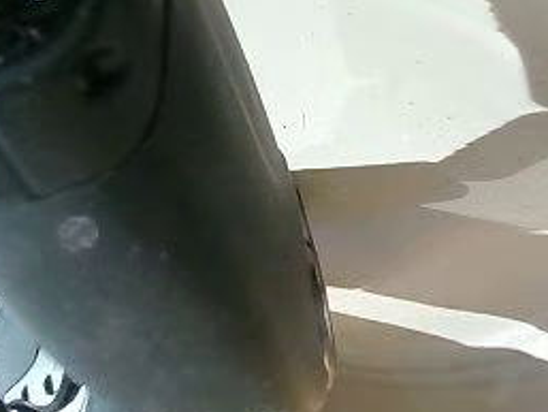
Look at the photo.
Input: Looking at this photo, would you say the spot at pixel (x=450, y=67) is nearer to the camera than the spot at pixel (x=210, y=80)? (Y/N)
Output: N
Input: Is the camera closer to the spot at pixel (x=210, y=351) than to the spot at pixel (x=15, y=366)? (Y/N)
Output: Y
Input: More than 5 cm between the camera and the spot at pixel (x=491, y=84)? (Y/N)
Output: Y
Input: I'm trying to figure out if the spot at pixel (x=60, y=406) or the spot at pixel (x=510, y=400) is closer to the camera. Which?
Output: The spot at pixel (x=60, y=406)
Input: Straight-line distance, the spot at pixel (x=450, y=67) to the spot at pixel (x=510, y=400)?
Output: Approximately 12.4 cm
